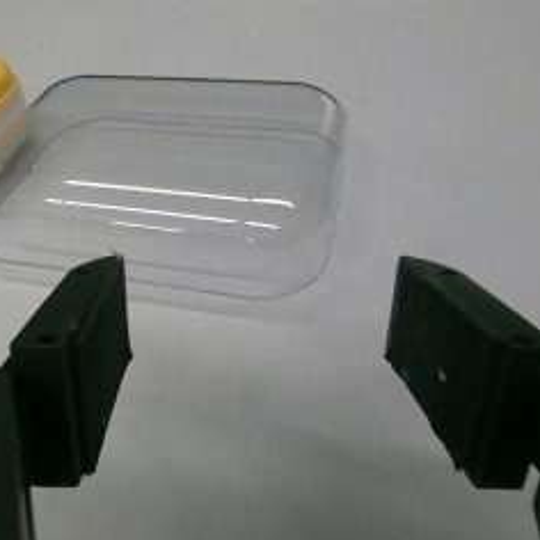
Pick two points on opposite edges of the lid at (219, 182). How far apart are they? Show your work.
Real size ≈ 13.4 cm
Edge pixels: (15, 156), (335, 198)
Apparent size = √((335 − 15)² + (198 − 156)²) = 323 px
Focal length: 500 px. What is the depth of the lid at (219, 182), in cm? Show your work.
Distance from the camera = focal length × real size / apparent size = 500 × 13.4 / 323 = 20.7 cm
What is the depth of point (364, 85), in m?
0.236
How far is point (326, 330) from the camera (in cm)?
14.5
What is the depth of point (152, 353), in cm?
14.5
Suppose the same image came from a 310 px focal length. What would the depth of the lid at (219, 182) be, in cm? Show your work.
Distance from the camera = focal length × real size / apparent size = 310 × 13.4 / 323 = 12.9 cm
